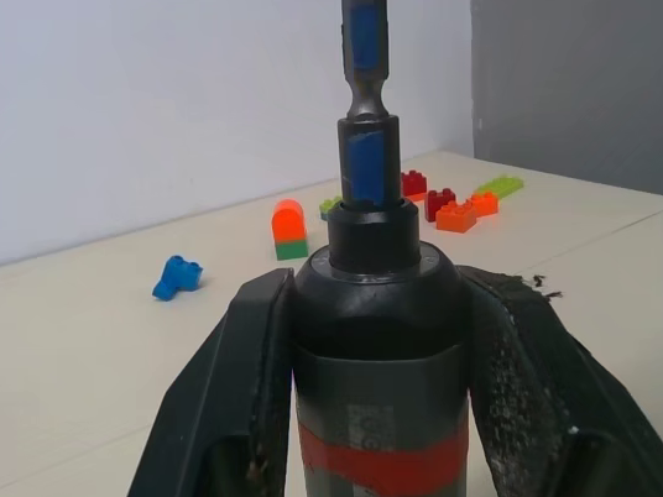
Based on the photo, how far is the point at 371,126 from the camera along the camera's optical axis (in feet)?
0.261

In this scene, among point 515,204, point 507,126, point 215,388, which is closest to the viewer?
point 215,388

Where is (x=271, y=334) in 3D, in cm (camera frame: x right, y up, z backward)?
(-0.9, -1.3, -7.4)

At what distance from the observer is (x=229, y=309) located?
7.9 cm

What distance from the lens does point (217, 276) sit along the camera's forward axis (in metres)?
0.461

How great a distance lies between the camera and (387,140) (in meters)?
0.081

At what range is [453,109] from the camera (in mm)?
804

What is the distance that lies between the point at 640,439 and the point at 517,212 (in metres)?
0.490

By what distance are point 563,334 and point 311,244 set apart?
0.443 metres

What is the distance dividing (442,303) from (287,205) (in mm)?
408

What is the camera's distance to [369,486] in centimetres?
8.7

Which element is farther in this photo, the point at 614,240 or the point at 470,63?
the point at 470,63

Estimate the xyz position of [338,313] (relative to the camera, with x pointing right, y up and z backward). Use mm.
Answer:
(1, -11, -80)

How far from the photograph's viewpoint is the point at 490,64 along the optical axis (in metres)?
0.767

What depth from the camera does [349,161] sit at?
0.270 feet

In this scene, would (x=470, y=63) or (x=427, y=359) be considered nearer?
(x=427, y=359)
